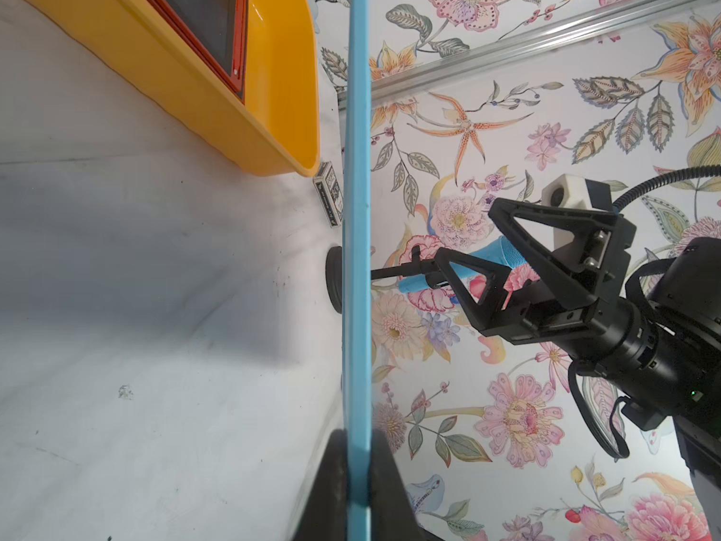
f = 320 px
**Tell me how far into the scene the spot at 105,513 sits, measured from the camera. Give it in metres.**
0.180 m

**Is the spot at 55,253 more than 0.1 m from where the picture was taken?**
yep

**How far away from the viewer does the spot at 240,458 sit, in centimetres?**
28.6 cm

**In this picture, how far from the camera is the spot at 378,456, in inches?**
3.2 in

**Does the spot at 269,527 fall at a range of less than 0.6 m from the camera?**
yep

